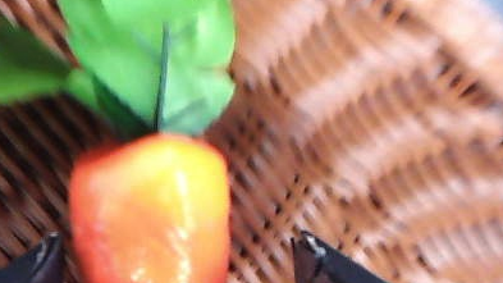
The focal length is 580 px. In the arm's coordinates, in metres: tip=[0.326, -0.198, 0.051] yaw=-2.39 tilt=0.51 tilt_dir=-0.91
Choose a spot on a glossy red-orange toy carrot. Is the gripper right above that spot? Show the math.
Glossy red-orange toy carrot: at (149, 274)
Going straight down, the gripper lands at: (180, 252)
Gap right in the picture ≈ -0.008 m
Gap up in the picture ≈ -0.004 m
Picture right, in the arm's axes = (cos(yaw), sin(yaw)) = (cos(-2.39), sin(-2.39)) = (-0.731, -0.683)
Picture up, in the arm's axes = (-sin(yaw), cos(yaw)) = (0.683, -0.731)
Move = gap right × picture right + gap up × picture up = -0.008 × (-0.731, -0.683) + (-0.004) × (0.683, -0.731) = (0.003, 0.008) m
Target = tip + move = (0.326, -0.198) + (0.003, 0.008) = (0.329, -0.190) m
Distance to move = √(0.003² + 0.008²) = 0.009 m
Lined up (within 0.02 m)? 0.009 < 0.02, so yes
